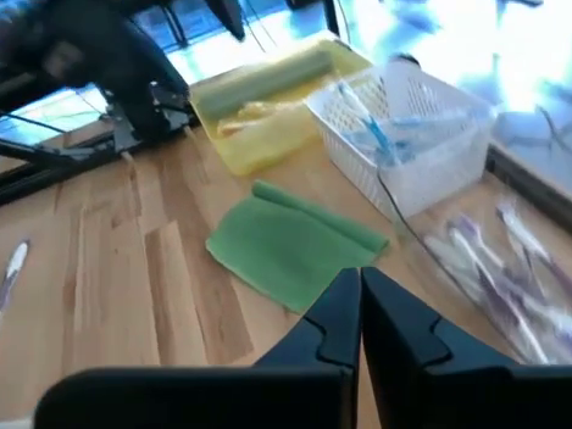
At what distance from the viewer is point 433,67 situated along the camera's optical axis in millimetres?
2273

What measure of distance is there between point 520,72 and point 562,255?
212.5cm

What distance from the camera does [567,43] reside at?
2073 millimetres

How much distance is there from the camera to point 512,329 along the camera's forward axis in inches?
11.33

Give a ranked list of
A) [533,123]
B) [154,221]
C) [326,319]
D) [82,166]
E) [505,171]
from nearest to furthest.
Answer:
[326,319] < [505,171] < [154,221] < [82,166] < [533,123]

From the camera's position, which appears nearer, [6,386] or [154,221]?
[6,386]

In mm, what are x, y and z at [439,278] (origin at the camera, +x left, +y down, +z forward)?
(-144, 60, 357)

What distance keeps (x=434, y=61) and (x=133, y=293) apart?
2389mm

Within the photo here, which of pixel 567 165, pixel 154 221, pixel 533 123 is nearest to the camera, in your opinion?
pixel 154 221

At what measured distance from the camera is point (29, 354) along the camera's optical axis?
0.440m

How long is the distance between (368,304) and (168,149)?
629mm

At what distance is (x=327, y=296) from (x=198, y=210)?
46.8 cm

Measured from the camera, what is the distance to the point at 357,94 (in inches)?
20.03

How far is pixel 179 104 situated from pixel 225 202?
0.256m

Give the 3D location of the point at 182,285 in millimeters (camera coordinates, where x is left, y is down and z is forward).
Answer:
(112, 78, 449)

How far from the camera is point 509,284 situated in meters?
0.306

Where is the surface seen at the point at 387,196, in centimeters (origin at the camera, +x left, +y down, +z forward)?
(-10.2, -1.8, 39.0)

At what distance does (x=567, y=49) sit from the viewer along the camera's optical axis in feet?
6.675

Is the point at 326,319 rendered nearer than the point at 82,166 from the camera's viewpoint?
Yes

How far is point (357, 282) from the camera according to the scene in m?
0.091

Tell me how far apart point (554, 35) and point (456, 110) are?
2449mm

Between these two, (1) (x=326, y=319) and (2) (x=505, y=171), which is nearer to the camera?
(1) (x=326, y=319)

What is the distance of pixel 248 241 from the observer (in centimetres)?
45.9
